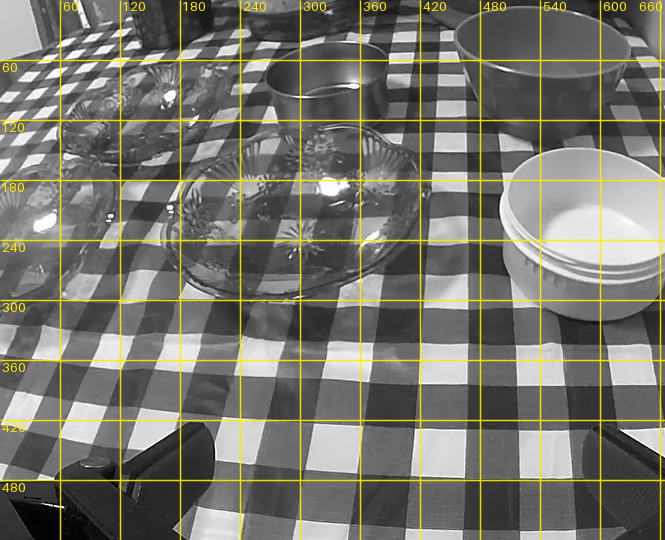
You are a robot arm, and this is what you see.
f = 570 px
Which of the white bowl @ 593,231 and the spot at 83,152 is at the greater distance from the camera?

The spot at 83,152.

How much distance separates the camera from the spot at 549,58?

About 488 millimetres.

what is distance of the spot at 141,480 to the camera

About 95 millimetres.

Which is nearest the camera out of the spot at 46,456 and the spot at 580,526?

The spot at 580,526.

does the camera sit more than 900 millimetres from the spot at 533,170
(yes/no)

No.

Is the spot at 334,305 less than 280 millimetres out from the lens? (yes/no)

No.

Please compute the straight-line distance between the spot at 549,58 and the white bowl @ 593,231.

About 206 millimetres.

